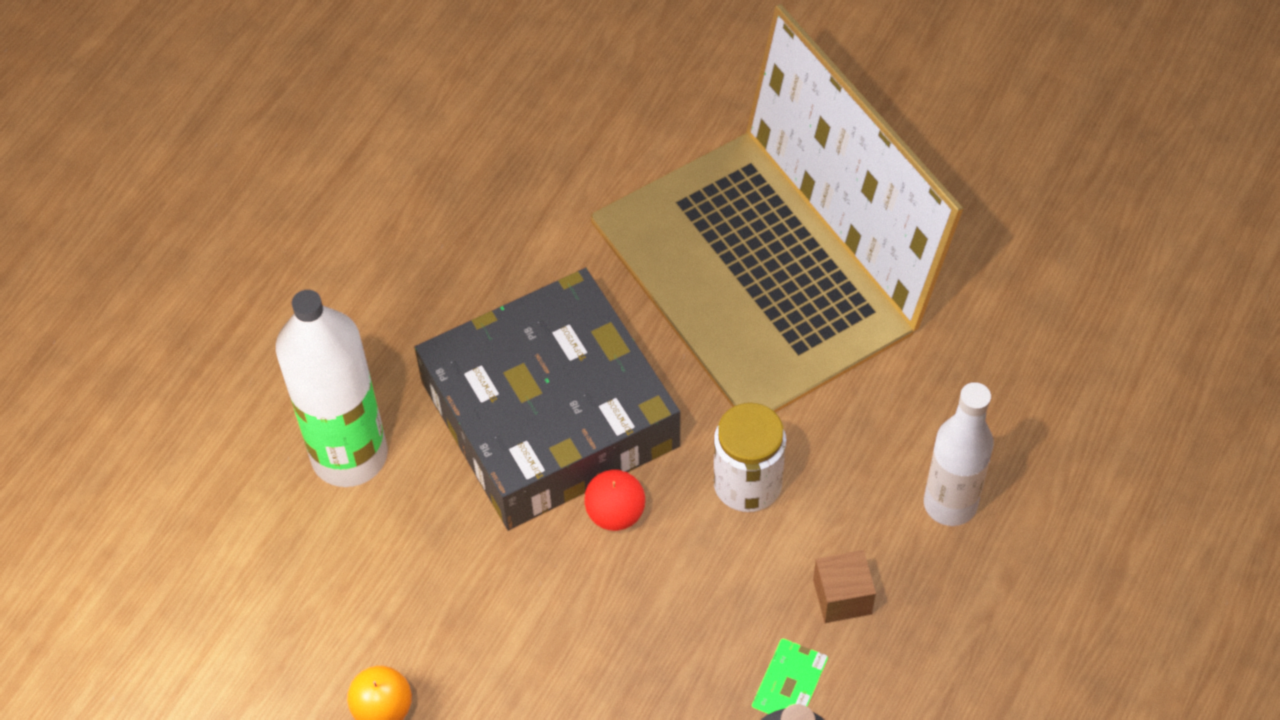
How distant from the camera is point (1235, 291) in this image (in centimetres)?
243.0

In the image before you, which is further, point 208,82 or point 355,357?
point 208,82

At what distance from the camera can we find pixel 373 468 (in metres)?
2.305

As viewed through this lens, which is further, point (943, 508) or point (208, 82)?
point (208, 82)

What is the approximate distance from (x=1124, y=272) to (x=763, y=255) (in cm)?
43.1

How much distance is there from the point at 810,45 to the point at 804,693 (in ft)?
2.422

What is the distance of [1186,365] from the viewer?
2377 mm

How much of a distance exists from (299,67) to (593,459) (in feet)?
2.410

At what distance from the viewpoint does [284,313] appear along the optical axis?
2438 millimetres

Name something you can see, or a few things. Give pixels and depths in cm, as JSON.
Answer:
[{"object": "cube", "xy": [844, 586], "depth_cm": 217.7}, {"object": "bottle", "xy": [331, 392], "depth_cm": 214.1}]

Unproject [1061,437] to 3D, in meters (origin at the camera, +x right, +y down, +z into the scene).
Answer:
(0.479, 0.088, 2.329)

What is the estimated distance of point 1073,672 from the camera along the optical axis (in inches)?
85.72

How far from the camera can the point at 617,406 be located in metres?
2.268

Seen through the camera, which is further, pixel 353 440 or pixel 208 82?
pixel 208 82

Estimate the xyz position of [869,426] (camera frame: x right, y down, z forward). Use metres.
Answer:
(0.262, 0.076, 2.342)

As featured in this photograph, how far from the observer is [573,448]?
7.350ft

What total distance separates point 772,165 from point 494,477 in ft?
1.886

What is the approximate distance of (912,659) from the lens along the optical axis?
7.180ft
